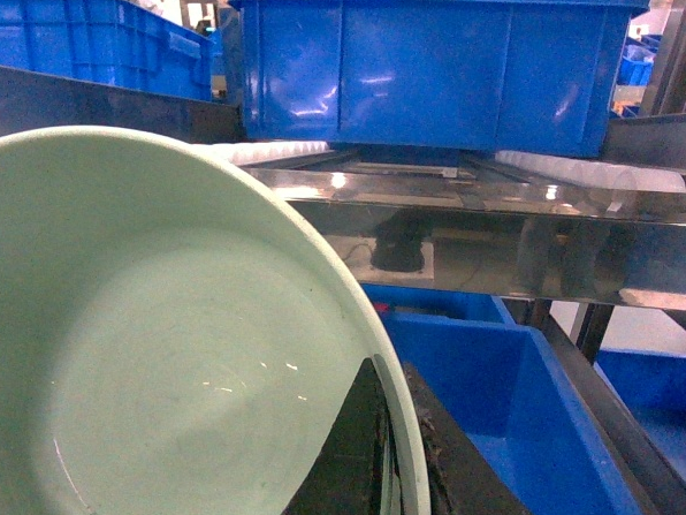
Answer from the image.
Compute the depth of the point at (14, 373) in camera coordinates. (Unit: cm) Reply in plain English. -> The point at (14, 373) appears at a camera distance of 11.3 cm.
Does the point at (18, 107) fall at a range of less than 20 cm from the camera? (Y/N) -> N
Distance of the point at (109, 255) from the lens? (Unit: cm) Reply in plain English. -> Looking through the camera, the point at (109, 255) is about 11.0 cm away.
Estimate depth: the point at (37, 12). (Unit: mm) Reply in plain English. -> Seen from the camera, the point at (37, 12) lies at a depth of 619 mm.
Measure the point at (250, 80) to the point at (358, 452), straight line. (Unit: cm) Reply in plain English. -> Taking depth into account, the point at (250, 80) and the point at (358, 452) are 61.7 cm apart.
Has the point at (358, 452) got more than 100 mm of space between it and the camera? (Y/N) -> N
